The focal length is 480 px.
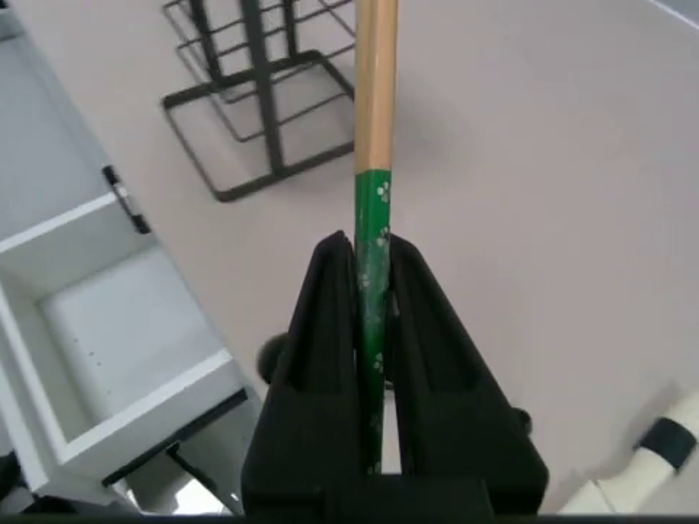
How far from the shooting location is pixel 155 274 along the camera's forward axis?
76.5cm

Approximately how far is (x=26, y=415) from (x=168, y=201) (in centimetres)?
34.1

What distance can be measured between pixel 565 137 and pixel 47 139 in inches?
54.89

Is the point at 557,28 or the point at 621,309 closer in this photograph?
the point at 621,309

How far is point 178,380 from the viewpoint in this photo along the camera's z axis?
0.55 metres

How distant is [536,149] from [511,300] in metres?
0.16

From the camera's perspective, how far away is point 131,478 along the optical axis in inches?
28.73

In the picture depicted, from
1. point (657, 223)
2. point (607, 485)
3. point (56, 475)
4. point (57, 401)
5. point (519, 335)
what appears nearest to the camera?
point (607, 485)

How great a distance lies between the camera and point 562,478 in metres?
0.28

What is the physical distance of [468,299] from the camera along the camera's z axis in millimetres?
336

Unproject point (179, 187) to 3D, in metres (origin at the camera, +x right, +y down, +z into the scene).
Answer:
(-0.132, -0.058, 0.359)

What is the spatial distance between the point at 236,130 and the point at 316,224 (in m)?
0.11

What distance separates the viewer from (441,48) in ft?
1.58

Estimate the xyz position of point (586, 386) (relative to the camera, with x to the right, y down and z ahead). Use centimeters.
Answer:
(15.3, 8.1, 31.3)

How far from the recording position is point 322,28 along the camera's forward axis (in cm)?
47.9

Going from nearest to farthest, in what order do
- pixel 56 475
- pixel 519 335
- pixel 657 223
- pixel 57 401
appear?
1. pixel 519 335
2. pixel 657 223
3. pixel 56 475
4. pixel 57 401

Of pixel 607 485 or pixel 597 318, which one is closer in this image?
pixel 607 485

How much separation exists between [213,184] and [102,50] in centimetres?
20.4

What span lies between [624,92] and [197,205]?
0.43 meters

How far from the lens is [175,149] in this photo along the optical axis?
37.8 cm

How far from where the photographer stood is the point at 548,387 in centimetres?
30.9

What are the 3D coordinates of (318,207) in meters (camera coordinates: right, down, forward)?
(-0.025, -0.042, 0.362)

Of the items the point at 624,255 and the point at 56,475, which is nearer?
the point at 624,255
